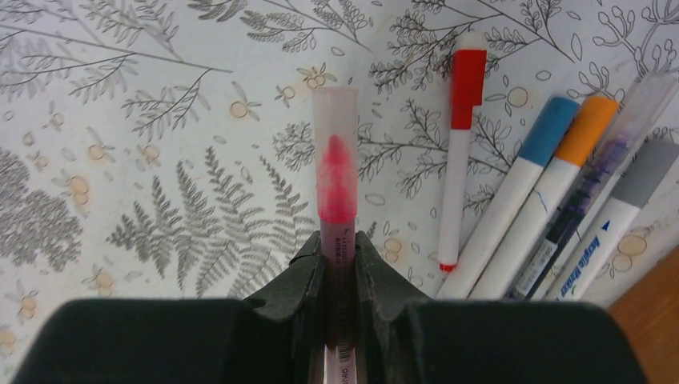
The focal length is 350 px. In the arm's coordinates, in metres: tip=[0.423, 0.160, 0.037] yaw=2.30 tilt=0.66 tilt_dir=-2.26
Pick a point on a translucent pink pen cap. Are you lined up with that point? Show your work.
Translucent pink pen cap: pixel (338, 195)
Spot straight below the gripper: (349, 215)
Gap right in the picture ≈ 0.005 m (measured parallel to the ground, though from here the point appears left of the landing spot)
Gap up in the picture ≈ 0.029 m
Picture right, in the arm's axes = (cos(yaw), sin(yaw)) = (cos(2.30), sin(2.30)) = (-0.666, 0.746)
Picture up, in the arm's axes = (-sin(yaw), cos(yaw)) = (-0.746, -0.666)
Move = gap right * picture right + gap up * picture up = 0.005 * (-0.666, 0.746) + 0.029 * (-0.746, -0.666) = (-0.025, -0.016) m
Goal = tip + move = (0.423, 0.160) + (-0.025, -0.016) = (0.398, 0.144) m
Distance to move = sqrt((-0.025)^2 + (-0.016)^2) = 0.030 m
Lined up (within 0.02 m)? 0.030 >= 0.02, so no
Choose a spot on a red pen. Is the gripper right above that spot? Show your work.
Red pen: pixel (468, 72)
Spot straight below the gripper: (349, 215)
Gap right in the picture ≈ 0.053 m
Gap up in the picture ≈ 0.070 m
Picture right, in the arm's axes = (cos(yaw), sin(yaw)) = (cos(2.30), sin(2.30)) = (-0.666, 0.746)
Picture up, in the arm's axes = (-sin(yaw), cos(yaw)) = (-0.746, -0.666)
Move = gap right * picture right + gap up * picture up = 0.053 * (-0.666, 0.746) + 0.070 * (-0.746, -0.666) = (-0.088, -0.007) m
Goal = tip + move = (0.423, 0.160) + (-0.088, -0.007) = (0.335, 0.153) m
Distance to move = sqrt((-0.088)^2 + (-0.007)^2) = 0.088 m
Lined up (within 0.02 m)? 0.088 >= 0.02, so no
